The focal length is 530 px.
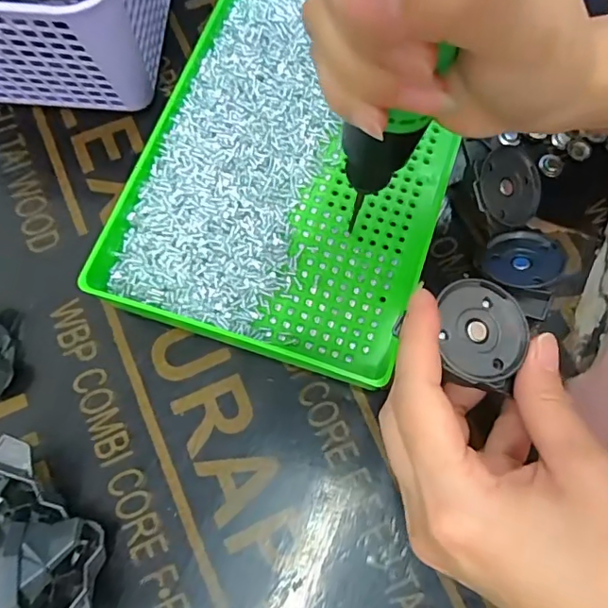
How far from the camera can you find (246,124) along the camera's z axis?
27.3 centimetres

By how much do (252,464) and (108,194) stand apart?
16.7 centimetres

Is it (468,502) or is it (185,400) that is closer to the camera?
(468,502)

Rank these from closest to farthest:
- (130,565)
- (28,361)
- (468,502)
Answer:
1. (468,502)
2. (130,565)
3. (28,361)

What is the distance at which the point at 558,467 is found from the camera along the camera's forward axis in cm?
17.4

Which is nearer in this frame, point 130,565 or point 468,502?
point 468,502

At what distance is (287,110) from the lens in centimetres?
28.2

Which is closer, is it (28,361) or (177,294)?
(177,294)

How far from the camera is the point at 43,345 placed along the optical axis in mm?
290

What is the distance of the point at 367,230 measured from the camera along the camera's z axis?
0.280 meters

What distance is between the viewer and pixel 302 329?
268 millimetres

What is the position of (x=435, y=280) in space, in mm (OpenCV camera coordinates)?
(73, -13, 282)

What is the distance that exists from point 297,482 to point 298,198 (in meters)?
0.146

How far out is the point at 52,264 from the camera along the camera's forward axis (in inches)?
11.83

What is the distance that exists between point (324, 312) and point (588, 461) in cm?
14.0

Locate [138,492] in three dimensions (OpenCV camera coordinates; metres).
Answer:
(-0.077, 0.089, 0.264)

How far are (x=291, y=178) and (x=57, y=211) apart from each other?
13.1 cm

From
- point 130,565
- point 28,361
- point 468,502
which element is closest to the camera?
point 468,502

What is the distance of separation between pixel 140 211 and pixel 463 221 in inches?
6.70

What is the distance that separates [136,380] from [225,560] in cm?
9.7

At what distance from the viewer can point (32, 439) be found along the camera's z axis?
10.78 inches

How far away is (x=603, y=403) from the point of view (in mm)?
316

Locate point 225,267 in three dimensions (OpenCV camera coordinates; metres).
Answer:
(-0.037, -0.018, 0.267)
